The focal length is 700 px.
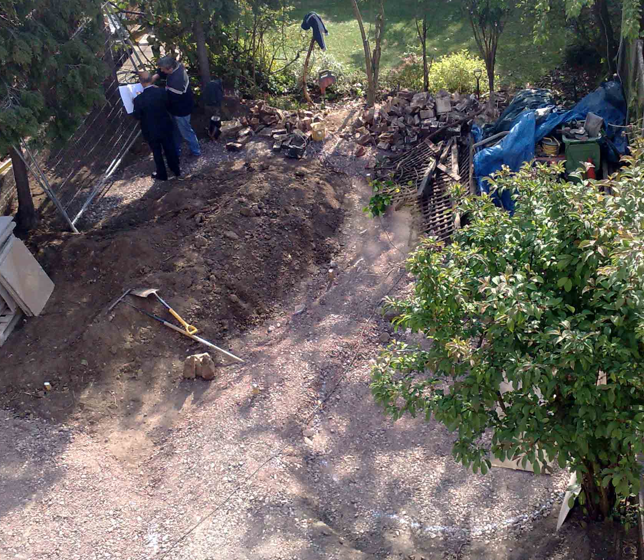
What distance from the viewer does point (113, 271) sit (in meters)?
8.62

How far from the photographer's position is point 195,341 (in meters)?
8.11

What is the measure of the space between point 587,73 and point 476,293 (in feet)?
33.7

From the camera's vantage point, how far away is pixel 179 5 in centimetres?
1135

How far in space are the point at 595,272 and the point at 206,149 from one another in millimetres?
8670

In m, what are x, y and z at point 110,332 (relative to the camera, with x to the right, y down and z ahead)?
(-2.41, 0.60, 7.90)

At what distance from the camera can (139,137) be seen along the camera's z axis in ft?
39.1

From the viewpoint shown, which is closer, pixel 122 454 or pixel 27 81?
pixel 122 454

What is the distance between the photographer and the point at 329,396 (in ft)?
24.3

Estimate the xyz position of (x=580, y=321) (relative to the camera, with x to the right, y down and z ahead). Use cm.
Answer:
(153, 25, 417)

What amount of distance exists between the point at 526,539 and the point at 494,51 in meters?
8.73

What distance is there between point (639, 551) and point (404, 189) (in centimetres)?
629

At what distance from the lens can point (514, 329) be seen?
163 inches

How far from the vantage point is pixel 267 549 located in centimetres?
566

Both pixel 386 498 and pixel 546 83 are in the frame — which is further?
pixel 546 83

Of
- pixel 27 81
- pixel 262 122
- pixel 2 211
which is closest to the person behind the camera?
pixel 27 81

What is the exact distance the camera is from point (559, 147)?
9561 millimetres

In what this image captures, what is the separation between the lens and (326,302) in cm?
869

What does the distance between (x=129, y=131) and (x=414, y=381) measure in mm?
7078

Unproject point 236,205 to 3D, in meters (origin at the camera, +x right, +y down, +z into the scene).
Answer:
(-1.20, -1.04, 9.64)

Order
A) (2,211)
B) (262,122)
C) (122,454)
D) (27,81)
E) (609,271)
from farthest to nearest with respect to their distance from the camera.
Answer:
(262,122)
(2,211)
(27,81)
(122,454)
(609,271)

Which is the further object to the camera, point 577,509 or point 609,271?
point 577,509

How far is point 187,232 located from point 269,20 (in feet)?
18.3
